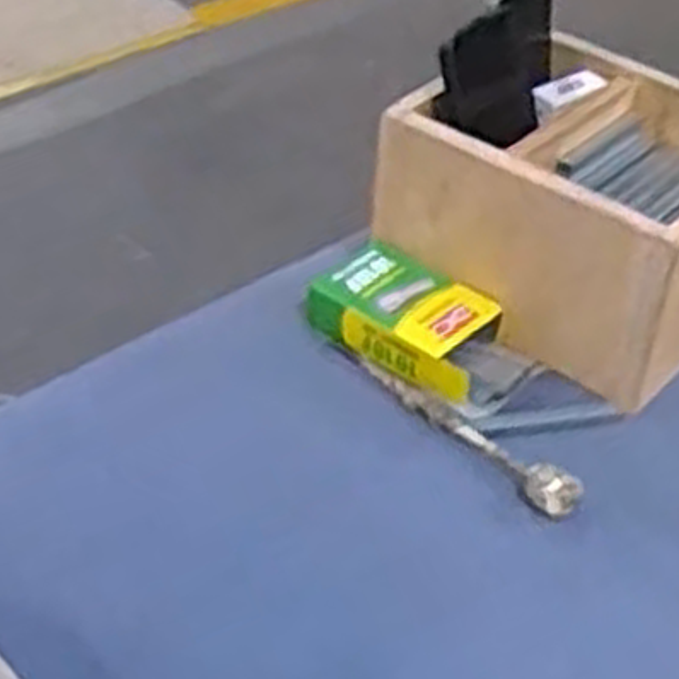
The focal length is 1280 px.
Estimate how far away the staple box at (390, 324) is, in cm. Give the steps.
Edges: (307, 290), (470, 375)
True size ≈ 12.1 cm
Size in the image = √((470 - 307)² + (375 - 290)²) = 184 px
Depth = focal length × true size / size in the image = 1280 × 12.1 / 184 = 84.2 cm
